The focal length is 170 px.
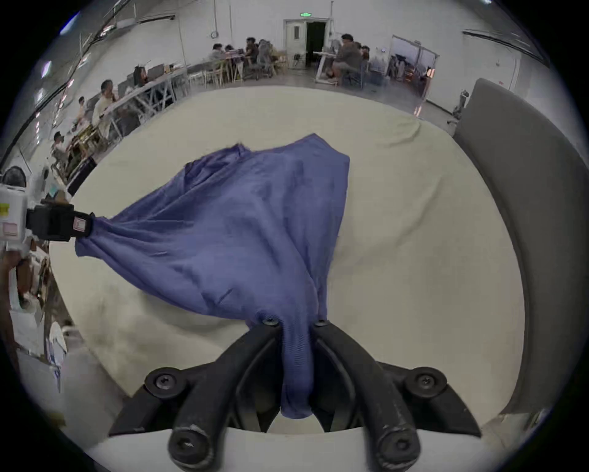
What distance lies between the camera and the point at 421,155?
0.44 metres

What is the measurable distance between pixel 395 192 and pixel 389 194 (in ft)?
0.07

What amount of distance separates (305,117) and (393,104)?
370.5 cm

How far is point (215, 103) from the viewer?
0.67 meters

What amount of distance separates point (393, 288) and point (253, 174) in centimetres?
27.2

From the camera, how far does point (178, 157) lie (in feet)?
1.31

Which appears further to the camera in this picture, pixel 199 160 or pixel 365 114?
pixel 365 114

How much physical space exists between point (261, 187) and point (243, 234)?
6.8cm

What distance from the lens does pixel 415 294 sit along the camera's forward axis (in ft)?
0.74

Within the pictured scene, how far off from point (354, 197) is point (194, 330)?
35.2cm

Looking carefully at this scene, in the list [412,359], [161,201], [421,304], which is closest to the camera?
[412,359]

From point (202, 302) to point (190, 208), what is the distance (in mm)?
128

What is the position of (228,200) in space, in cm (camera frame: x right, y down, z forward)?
(-8.1, -4.4, 20.2)

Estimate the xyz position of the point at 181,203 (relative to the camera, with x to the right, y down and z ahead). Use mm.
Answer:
(-153, -45, 202)

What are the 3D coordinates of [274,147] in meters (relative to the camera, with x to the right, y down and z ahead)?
(-0.050, -0.224, 0.403)

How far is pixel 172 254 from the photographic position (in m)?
0.17

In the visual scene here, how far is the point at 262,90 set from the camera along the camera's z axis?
0.77 metres

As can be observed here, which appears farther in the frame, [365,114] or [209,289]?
[365,114]

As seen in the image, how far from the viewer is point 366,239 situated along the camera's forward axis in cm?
27.4

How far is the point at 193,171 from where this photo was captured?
1.096 feet

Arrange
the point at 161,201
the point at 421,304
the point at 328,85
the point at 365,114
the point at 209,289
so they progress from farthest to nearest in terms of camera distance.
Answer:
the point at 328,85
the point at 365,114
the point at 161,201
the point at 421,304
the point at 209,289

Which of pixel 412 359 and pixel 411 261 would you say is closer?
pixel 412 359

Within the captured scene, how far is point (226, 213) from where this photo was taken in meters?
0.19
